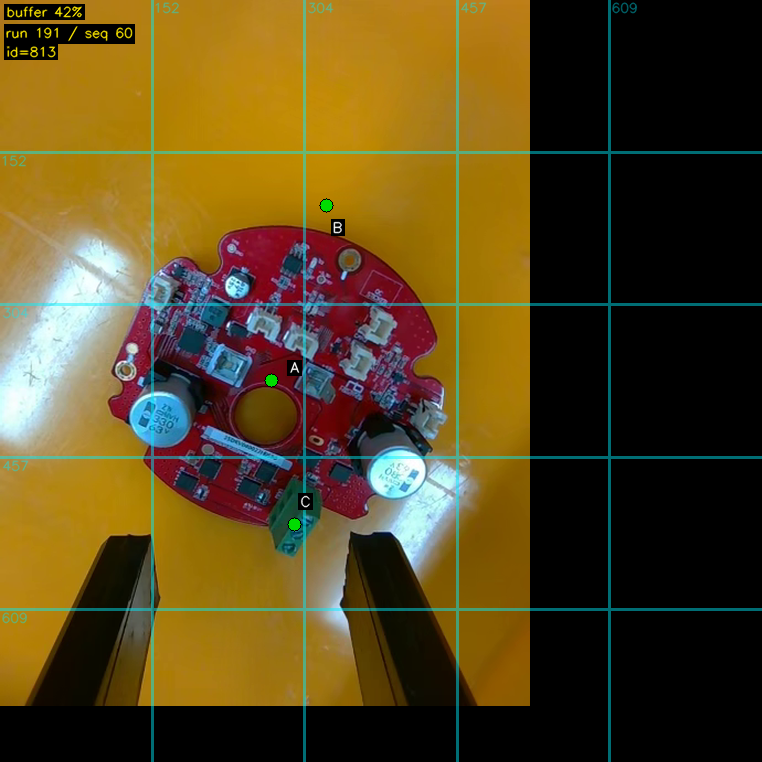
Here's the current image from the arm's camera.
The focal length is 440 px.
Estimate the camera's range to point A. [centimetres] 12.3cm or so.
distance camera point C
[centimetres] Depth: 12.0cm.
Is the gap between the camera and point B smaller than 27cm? yes
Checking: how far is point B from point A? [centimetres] Around 5.3cm.
